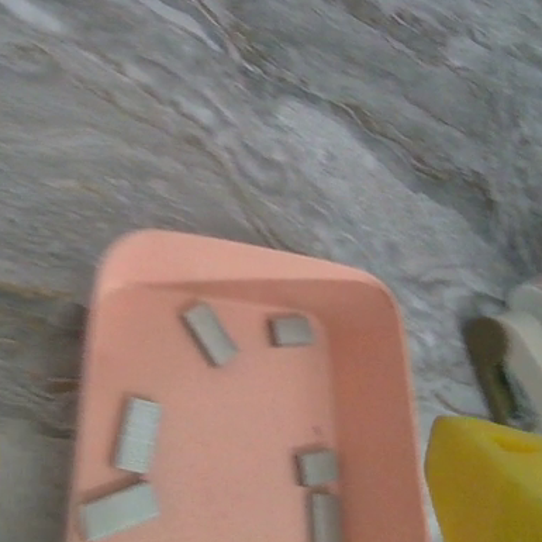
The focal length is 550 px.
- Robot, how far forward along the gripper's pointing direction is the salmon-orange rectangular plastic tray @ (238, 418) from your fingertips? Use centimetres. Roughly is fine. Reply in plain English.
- Approximately 11 centimetres.
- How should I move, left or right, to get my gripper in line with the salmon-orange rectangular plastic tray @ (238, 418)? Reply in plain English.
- Right, judging by the image.
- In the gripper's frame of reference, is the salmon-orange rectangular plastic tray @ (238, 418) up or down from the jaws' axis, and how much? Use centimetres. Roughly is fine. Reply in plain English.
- Move the gripper 10 centimetres down.
